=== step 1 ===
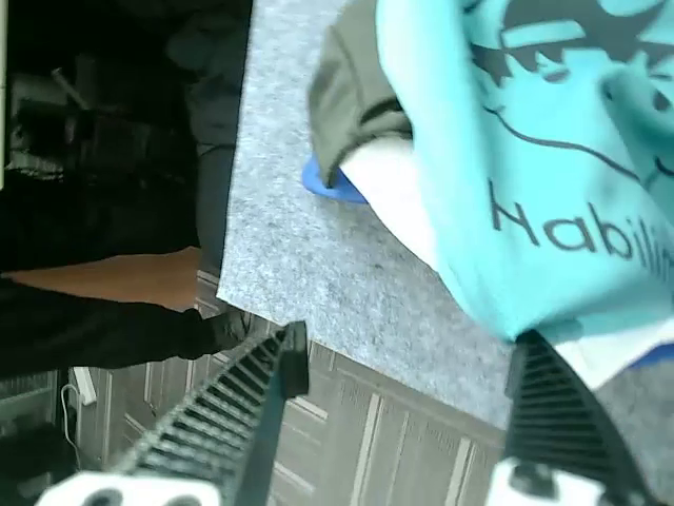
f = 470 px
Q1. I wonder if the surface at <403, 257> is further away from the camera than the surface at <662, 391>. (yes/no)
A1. yes

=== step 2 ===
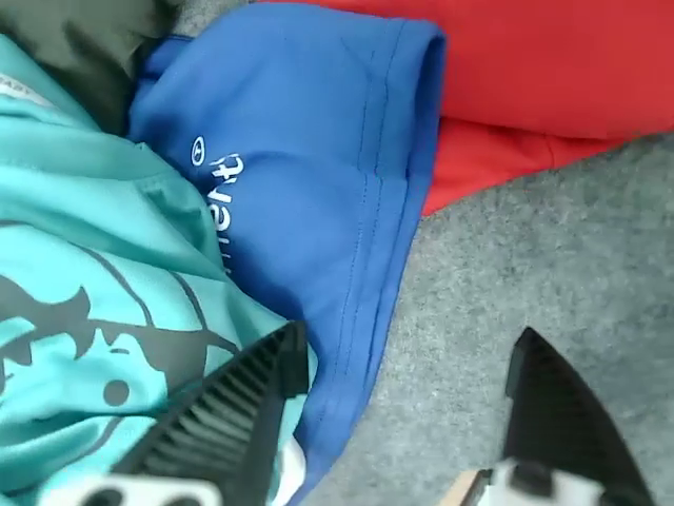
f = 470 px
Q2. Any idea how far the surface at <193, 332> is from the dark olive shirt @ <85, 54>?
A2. approx. 0.121m

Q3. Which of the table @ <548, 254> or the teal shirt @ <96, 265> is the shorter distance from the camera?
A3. the teal shirt

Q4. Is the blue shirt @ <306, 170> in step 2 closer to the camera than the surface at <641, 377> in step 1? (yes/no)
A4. yes

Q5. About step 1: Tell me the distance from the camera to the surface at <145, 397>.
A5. approx. 1.839m

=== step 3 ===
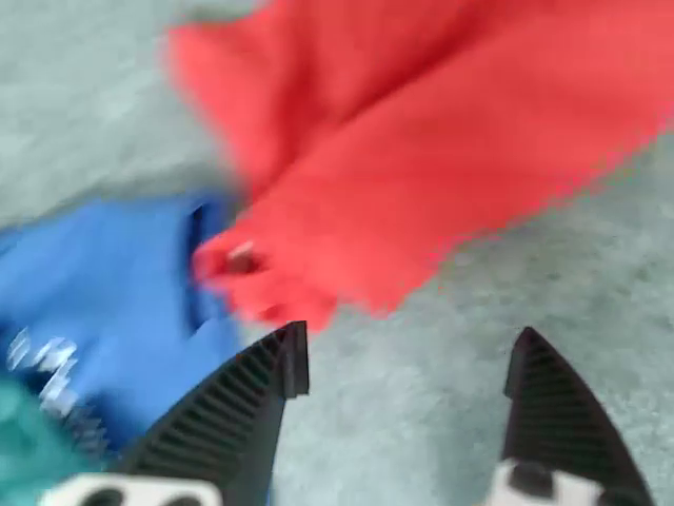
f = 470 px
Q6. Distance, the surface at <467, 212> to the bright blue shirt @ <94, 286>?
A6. approx. 0.157m

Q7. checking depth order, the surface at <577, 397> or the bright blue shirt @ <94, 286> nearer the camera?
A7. the surface at <577, 397>

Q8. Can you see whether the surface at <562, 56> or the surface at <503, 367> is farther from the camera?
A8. the surface at <503, 367>

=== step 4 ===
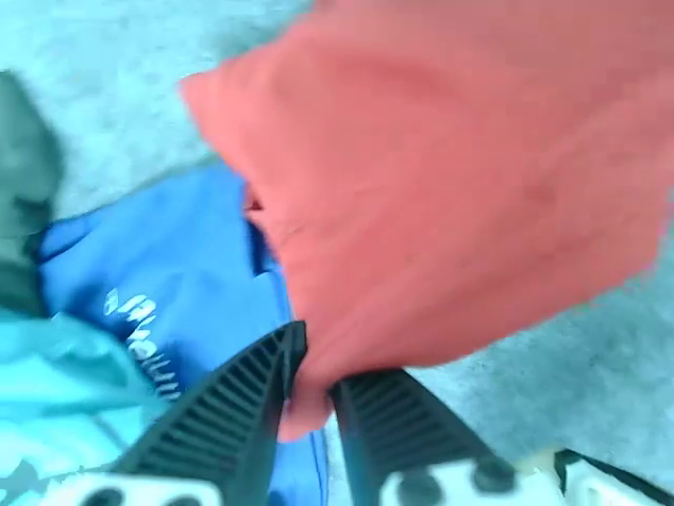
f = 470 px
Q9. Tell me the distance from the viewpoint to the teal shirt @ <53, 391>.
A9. approx. 0.217m

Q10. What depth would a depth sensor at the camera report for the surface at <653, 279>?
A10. approx. 0.224m

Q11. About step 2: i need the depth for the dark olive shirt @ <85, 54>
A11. approx. 0.194m

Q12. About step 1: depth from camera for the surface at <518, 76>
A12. approx. 0.201m

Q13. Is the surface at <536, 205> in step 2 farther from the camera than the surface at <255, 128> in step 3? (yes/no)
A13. yes

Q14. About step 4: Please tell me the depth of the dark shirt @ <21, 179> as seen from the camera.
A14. approx. 0.243m

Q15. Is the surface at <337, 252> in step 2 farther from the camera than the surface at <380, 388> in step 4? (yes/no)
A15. yes

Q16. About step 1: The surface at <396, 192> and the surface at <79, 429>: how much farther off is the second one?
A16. approx. 1.918m

